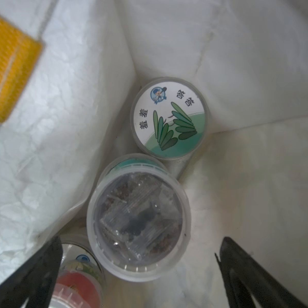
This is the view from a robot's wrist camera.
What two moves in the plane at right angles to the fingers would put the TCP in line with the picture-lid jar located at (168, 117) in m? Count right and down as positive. (0.026, -0.038)
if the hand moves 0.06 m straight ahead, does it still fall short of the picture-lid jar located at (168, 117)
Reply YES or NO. YES
